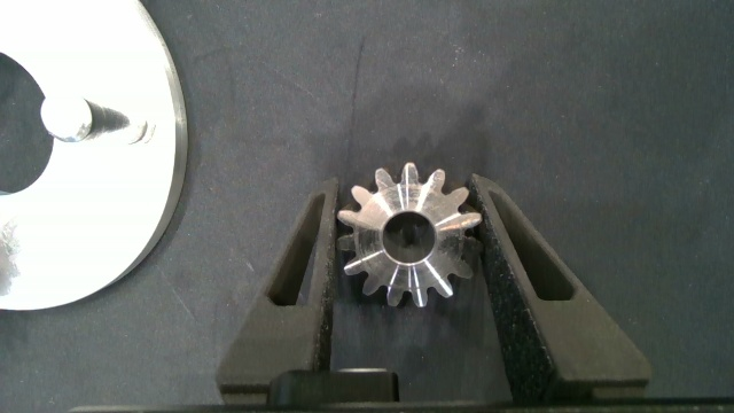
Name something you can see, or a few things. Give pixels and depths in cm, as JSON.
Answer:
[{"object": "bare carrier pin", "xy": [65, 117], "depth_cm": 10.0}]

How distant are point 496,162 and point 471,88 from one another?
0.025m

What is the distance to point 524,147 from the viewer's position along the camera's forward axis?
0.123 meters

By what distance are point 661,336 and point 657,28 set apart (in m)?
0.102

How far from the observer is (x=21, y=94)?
0.438ft

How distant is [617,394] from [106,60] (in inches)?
6.49

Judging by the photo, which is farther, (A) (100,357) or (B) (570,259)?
(A) (100,357)

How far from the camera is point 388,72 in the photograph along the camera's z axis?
0.403ft

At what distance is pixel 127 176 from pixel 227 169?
3.4cm

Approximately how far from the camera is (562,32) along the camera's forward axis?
11.6 cm

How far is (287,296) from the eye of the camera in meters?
0.084

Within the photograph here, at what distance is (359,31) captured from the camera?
12.2cm

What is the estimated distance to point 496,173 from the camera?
124 mm

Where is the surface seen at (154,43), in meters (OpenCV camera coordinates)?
(-0.072, -0.054, 0.122)

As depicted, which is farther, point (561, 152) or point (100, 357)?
point (100, 357)

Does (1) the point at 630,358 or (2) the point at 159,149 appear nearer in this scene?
(1) the point at 630,358

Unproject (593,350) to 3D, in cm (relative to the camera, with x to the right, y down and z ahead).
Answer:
(3.9, 2.5, 6.6)

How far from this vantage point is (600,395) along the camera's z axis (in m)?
0.062
